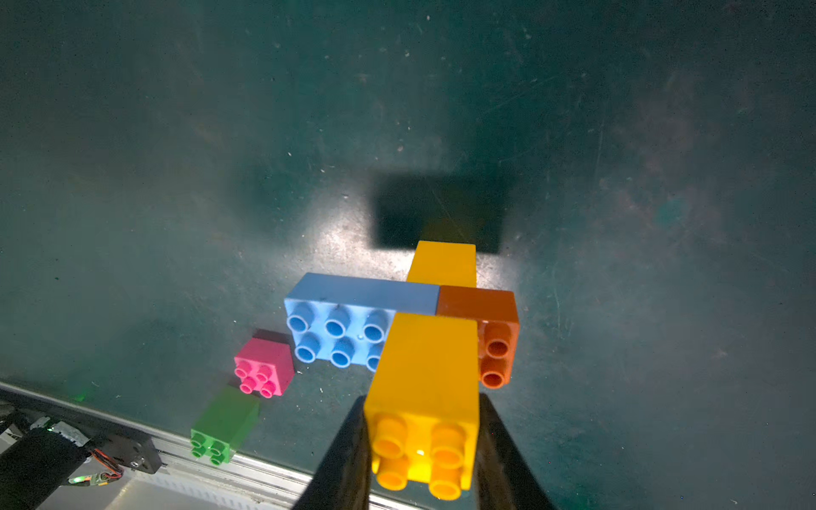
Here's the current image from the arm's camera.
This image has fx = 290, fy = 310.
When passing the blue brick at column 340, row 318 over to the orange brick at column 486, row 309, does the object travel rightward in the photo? yes
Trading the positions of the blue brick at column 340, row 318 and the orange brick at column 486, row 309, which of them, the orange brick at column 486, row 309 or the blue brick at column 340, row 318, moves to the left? the orange brick
